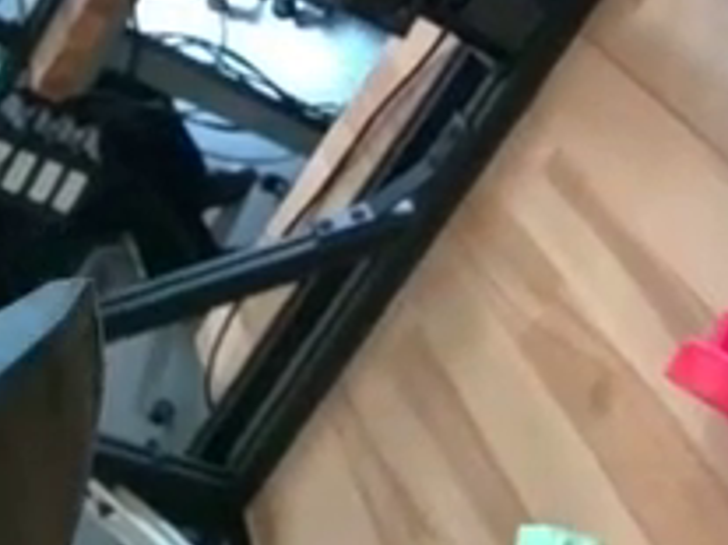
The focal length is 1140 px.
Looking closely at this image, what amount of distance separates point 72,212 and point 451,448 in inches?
56.77

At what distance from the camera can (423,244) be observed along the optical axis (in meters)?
0.694

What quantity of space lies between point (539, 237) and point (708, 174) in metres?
0.114

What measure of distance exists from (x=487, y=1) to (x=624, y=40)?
0.079 metres

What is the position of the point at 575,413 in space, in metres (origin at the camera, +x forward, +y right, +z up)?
(0.546, 0.100, -0.065)

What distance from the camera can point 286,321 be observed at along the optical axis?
2.527ft

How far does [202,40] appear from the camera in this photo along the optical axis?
6.098 ft

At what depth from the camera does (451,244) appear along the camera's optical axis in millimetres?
675

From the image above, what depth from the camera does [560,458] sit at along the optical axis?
0.543 m

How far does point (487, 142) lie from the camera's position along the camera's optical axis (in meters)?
0.668

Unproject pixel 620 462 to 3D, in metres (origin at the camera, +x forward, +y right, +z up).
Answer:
(0.513, 0.114, -0.083)

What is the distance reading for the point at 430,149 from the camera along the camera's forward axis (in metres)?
0.674

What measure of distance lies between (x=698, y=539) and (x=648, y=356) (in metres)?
0.087

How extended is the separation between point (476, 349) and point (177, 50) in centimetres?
127.7

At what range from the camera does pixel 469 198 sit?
677mm

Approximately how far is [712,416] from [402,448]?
213 millimetres

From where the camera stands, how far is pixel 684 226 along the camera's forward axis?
0.525 meters

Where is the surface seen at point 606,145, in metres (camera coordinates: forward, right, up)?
(0.588, 0.126, 0.066)
